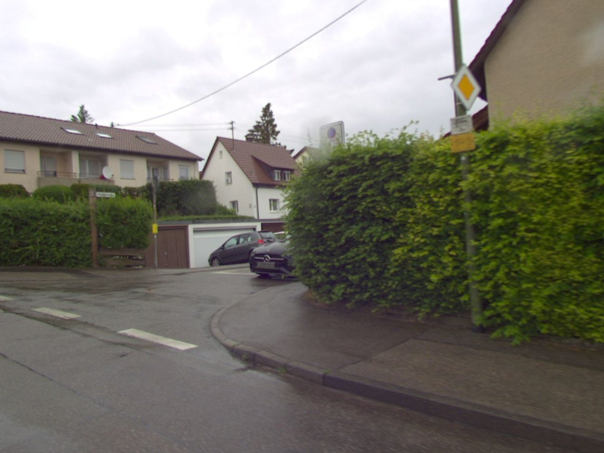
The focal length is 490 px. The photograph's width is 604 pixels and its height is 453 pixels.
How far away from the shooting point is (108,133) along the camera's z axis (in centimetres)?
3867

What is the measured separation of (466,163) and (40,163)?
2945 centimetres

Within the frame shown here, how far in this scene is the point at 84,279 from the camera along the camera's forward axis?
51.7 feet

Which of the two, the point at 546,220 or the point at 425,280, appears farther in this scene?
the point at 425,280

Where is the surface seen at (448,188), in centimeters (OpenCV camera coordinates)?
(181, -46, 611)

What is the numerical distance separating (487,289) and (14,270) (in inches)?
592

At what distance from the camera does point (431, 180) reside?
20.6 feet

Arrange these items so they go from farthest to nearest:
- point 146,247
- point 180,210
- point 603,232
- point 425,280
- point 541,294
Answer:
point 180,210, point 146,247, point 425,280, point 541,294, point 603,232

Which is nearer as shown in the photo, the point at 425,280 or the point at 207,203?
the point at 425,280

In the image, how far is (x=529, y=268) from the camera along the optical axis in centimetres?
544

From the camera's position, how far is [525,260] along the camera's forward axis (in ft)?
18.0

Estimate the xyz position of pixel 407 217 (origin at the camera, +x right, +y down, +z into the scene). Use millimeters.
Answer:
(1381, -120, 6458)

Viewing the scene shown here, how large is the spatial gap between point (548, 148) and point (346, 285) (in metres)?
3.18

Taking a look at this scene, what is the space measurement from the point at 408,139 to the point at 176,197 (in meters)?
22.5

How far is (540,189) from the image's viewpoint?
210 inches

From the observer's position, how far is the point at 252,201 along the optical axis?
43644mm

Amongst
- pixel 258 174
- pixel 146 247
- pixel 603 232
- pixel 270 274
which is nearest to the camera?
pixel 603 232

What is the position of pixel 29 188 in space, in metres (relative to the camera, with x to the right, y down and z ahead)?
(-16.20, -2.18, 28.03)

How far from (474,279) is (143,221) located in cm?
1282

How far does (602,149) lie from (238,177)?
40801 mm

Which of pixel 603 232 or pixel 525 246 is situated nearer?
pixel 603 232

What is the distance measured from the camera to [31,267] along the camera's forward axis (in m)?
15.8

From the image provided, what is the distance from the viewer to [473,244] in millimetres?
5875
